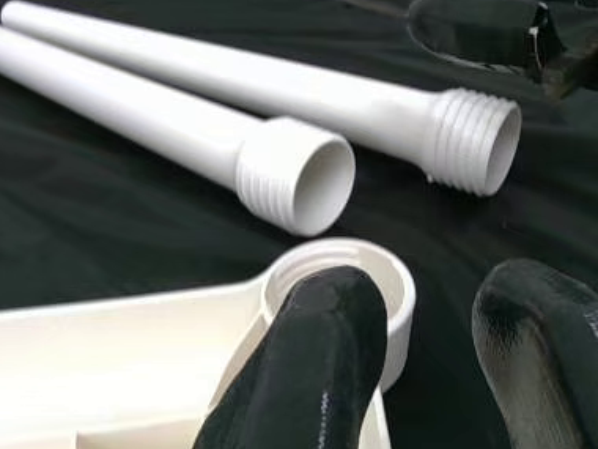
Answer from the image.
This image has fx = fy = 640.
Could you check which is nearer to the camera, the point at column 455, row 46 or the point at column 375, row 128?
point at column 455, row 46

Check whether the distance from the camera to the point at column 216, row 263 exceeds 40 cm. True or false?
False.

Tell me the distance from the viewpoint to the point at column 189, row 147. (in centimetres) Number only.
30

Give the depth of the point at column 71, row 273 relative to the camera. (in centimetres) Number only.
27

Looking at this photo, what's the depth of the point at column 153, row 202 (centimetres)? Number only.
30

